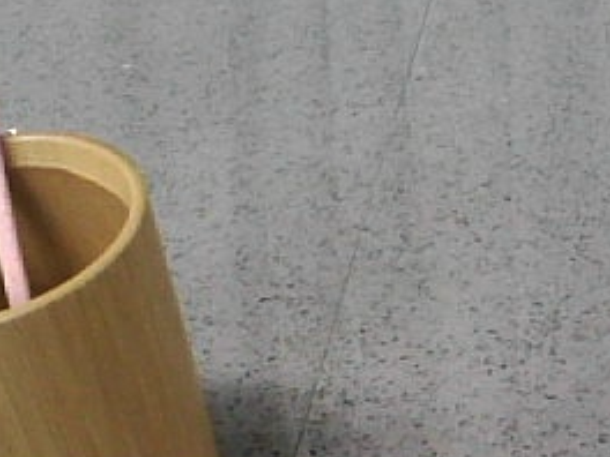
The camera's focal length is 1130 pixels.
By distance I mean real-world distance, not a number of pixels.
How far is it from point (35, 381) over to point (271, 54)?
36.8cm or so.
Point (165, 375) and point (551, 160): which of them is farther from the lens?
It's point (551, 160).
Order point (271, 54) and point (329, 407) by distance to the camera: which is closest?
Point (329, 407) sits closer.
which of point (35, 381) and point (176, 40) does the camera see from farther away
Point (176, 40) sits farther back.
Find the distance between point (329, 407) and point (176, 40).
Looks like 30.2cm.
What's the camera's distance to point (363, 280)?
Roughly 45.4cm from the viewpoint.
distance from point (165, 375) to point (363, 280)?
It's about 16.5cm.
